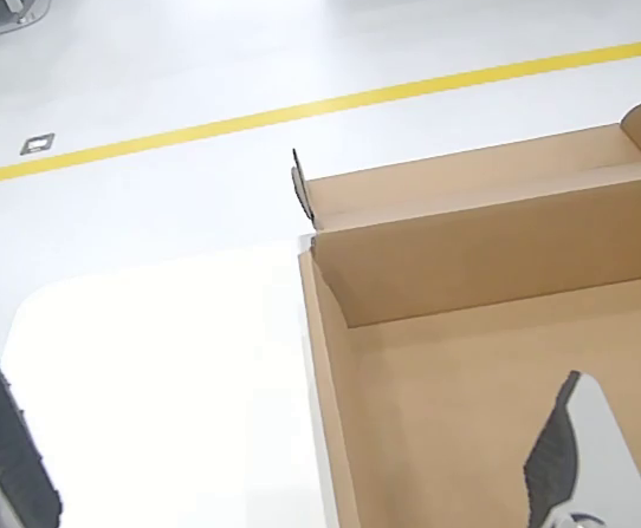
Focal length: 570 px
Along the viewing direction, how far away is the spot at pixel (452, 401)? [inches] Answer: 12.4 in
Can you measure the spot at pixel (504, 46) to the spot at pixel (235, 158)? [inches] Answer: 43.4 in
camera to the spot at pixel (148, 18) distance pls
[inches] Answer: 118.1 in
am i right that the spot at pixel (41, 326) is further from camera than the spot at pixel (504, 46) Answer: no
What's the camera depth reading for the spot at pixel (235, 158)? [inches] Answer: 77.0 in
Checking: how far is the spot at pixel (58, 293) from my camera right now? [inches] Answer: 16.9 in
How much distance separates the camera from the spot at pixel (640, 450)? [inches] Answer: 11.0 in
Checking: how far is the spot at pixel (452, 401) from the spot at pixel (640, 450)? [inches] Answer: 3.7 in
